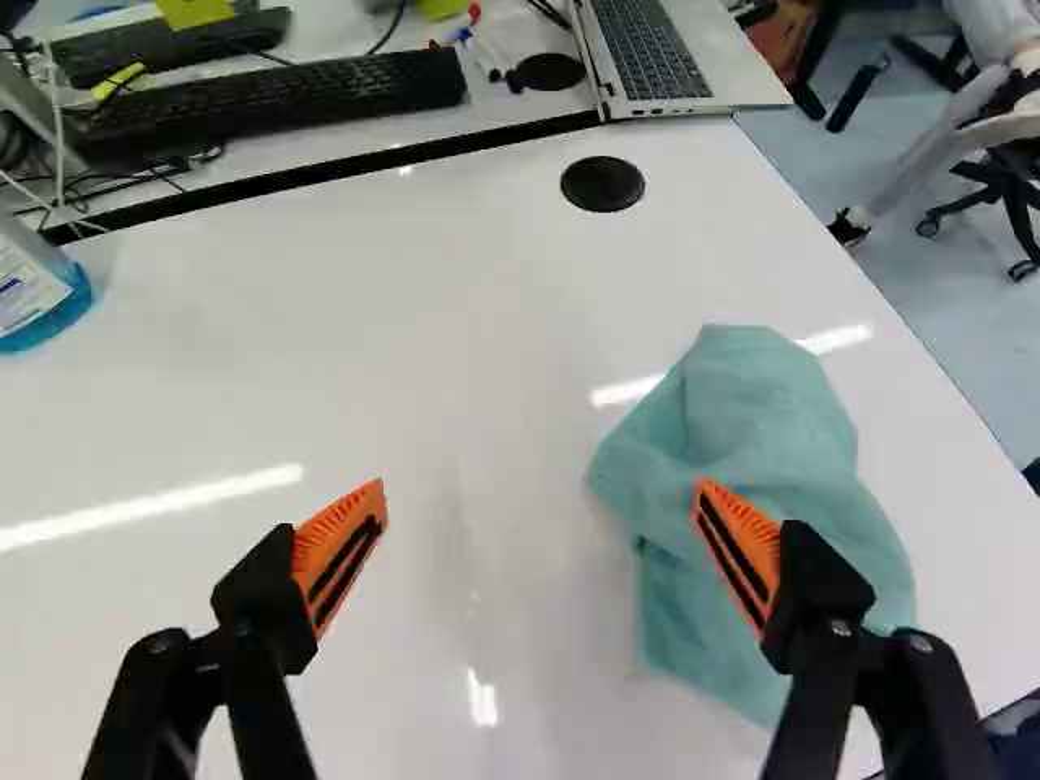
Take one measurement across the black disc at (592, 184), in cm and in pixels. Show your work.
Real span ≈ 9.1 cm
Edges: (559, 184), (645, 184)
Span in pixels = 645 - 559 = 86 px
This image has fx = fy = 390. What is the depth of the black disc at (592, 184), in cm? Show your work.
Depth = focal length · real span / span in pixels = 390 · 9.1 / 86 = 41.3 cm
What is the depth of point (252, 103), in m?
0.431
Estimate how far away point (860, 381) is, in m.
0.311
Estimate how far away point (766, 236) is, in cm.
38.0
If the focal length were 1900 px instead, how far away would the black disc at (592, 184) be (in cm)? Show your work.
Depth = focal length · real span / span in pixels = 1900 · 9.1 / 86 = 201.0 cm
